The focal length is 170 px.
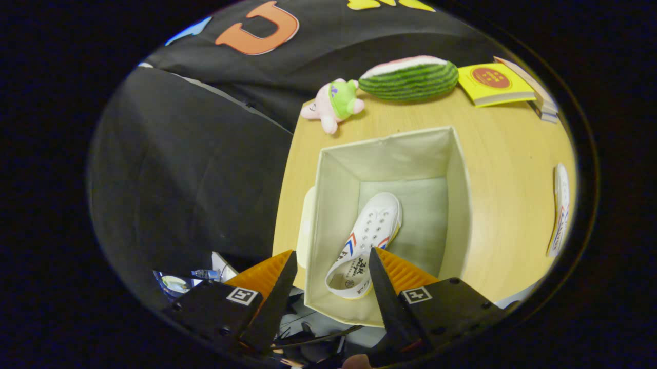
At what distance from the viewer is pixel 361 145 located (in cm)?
23.2

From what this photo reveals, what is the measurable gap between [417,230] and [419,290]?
0.757 ft

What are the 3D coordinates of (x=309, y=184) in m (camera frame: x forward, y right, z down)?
(0.485, -0.069, -0.006)

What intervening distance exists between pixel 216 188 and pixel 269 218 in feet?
1.409

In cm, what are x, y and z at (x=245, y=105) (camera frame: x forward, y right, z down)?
(68.3, -46.5, -49.5)

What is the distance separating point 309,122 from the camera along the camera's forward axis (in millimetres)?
621

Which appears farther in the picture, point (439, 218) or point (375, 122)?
point (375, 122)

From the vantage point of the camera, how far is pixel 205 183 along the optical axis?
0.671 m

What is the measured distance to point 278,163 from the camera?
3.237 feet

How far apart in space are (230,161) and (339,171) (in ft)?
2.395

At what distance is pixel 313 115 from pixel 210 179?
63.7 centimetres

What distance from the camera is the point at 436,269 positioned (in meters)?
0.217

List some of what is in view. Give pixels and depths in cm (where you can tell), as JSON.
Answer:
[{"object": "shoe", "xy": [367, 241]}, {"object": "plush toy", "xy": [336, 102], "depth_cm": 42.1}, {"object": "storage box", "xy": [390, 154], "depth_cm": 23.9}, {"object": "paper-covered book", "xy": [493, 82]}, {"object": "fuzzy cloth watermelon", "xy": [408, 80], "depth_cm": 28.9}, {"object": "table", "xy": [503, 169]}]

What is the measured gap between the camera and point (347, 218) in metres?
0.308

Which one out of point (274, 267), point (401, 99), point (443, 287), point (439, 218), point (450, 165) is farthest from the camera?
point (401, 99)

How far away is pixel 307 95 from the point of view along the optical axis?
0.629 metres

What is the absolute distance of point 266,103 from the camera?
67.0 centimetres

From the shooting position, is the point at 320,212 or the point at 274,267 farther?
the point at 320,212
